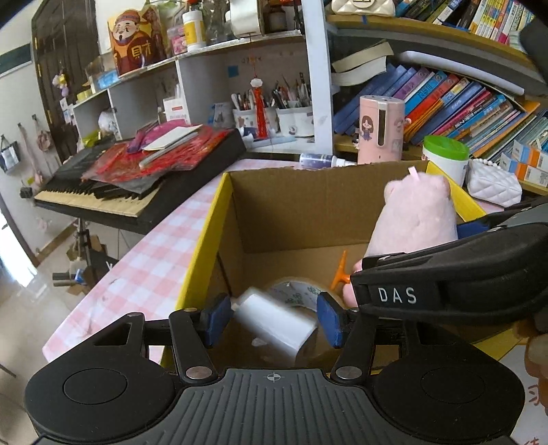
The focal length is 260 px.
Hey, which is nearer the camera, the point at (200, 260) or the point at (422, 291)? the point at (422, 291)
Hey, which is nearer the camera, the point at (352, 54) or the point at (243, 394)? the point at (243, 394)
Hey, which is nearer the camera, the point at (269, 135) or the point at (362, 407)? the point at (362, 407)
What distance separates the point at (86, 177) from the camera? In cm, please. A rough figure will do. ~57 centimeters
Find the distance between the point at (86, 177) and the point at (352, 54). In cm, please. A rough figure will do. ~75 centimeters
